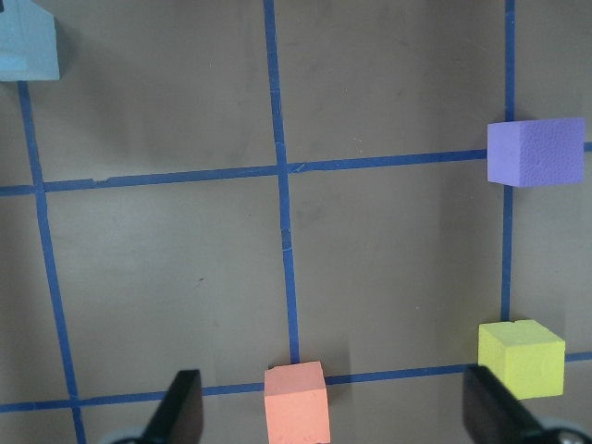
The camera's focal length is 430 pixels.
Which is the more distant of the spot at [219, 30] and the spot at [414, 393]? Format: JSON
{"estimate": "spot at [414, 393]"}

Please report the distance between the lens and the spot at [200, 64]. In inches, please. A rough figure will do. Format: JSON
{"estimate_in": 16}

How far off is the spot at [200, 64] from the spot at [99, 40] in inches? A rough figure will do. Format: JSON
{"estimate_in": 4}

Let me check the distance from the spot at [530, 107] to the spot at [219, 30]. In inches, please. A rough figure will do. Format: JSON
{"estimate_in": 13}

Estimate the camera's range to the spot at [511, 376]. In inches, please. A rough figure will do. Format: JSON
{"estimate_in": 17}

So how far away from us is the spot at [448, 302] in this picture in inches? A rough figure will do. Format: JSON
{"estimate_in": 19}

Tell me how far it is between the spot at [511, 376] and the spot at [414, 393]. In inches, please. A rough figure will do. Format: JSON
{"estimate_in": 4}

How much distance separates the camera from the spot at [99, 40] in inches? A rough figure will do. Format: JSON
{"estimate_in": 16}

